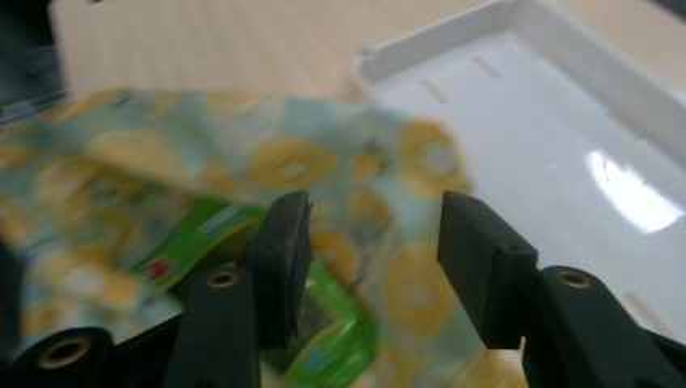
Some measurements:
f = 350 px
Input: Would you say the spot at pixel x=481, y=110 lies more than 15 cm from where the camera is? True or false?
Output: True.
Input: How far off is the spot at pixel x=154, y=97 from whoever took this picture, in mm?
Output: 182 mm.
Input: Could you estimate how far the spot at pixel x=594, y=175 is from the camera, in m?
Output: 0.283 m.
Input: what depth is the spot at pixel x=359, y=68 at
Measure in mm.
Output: 301 mm.
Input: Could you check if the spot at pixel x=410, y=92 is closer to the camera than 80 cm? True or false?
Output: True.
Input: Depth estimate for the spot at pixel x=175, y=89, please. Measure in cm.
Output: 33.9 cm.
